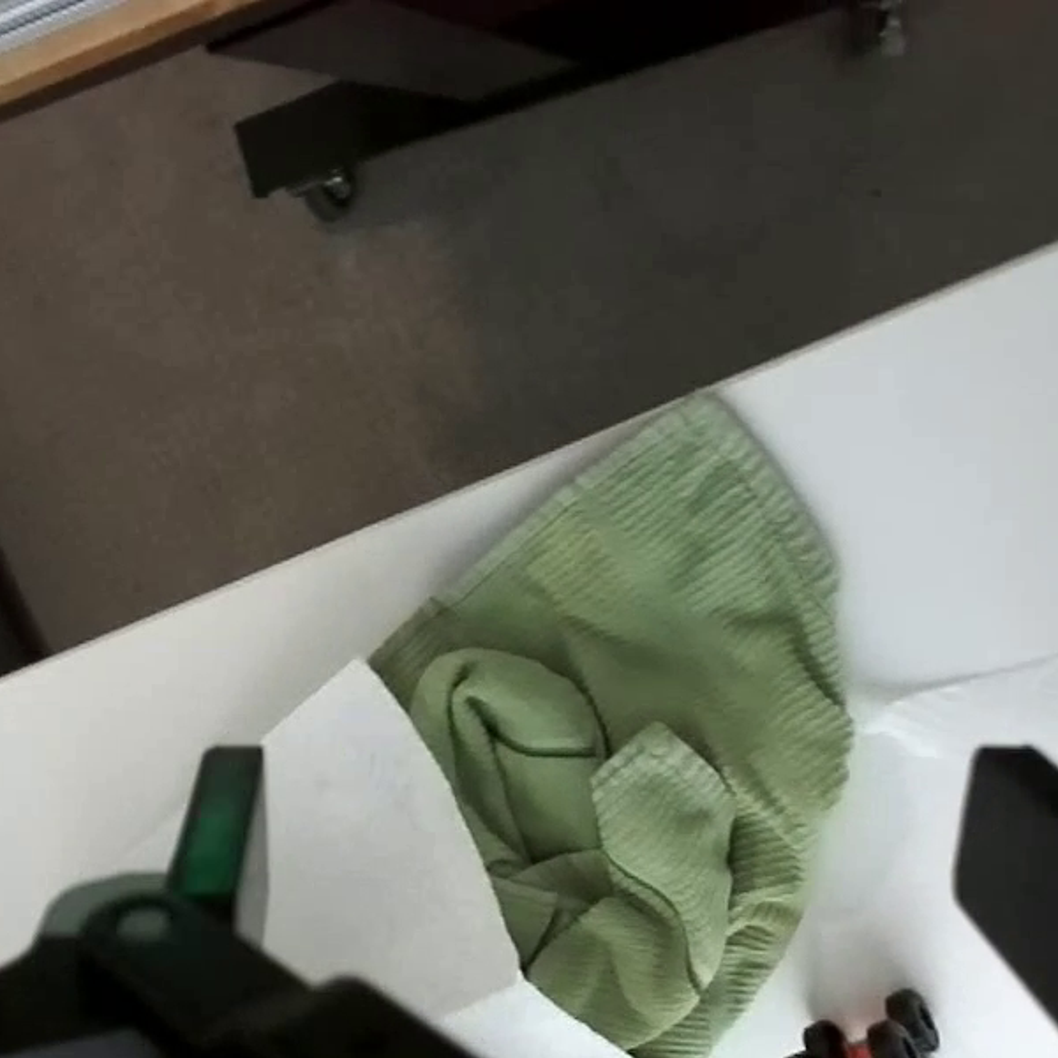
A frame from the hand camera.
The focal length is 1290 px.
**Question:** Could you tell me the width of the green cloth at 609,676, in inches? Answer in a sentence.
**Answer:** The real width of the green cloth at 609,676 is roughly 7.5 inches.

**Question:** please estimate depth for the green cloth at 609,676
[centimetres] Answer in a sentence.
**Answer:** In this image, the depth of the green cloth at 609,676 is roughly 57.7 centimetres.

